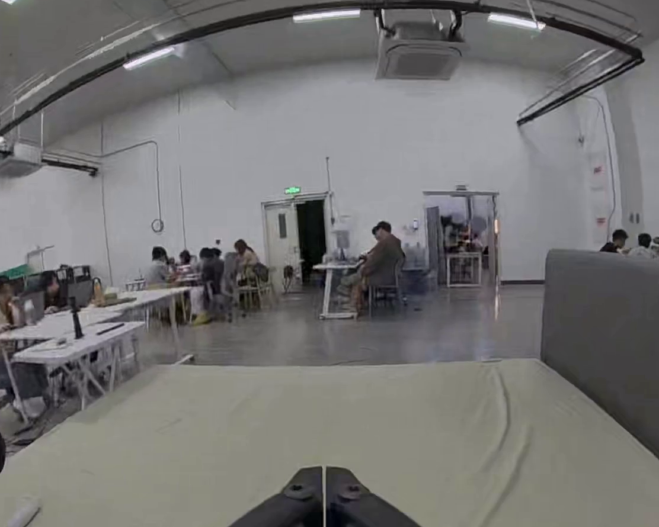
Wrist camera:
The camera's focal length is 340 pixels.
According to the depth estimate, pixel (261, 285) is five hundred sixty-nine centimetres from the camera.
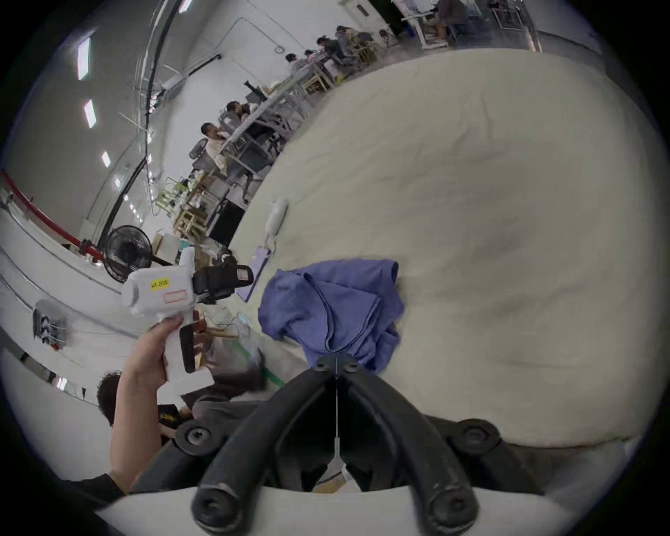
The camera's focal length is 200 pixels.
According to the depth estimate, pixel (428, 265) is twenty-six centimetres from the camera.
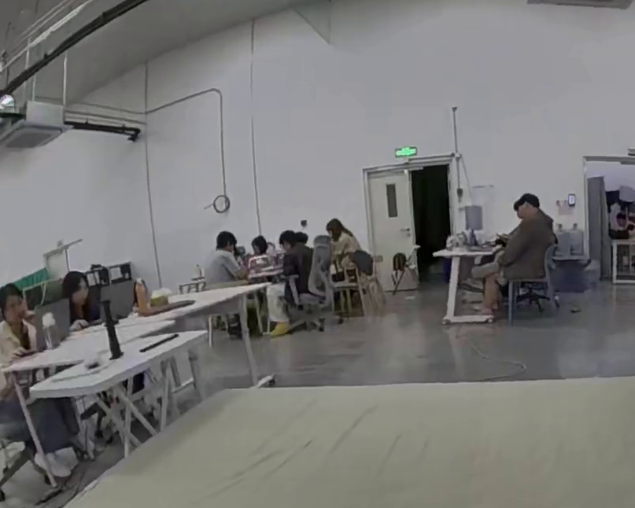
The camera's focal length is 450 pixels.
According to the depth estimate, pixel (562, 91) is six hundred twenty-one centimetres from the camera.
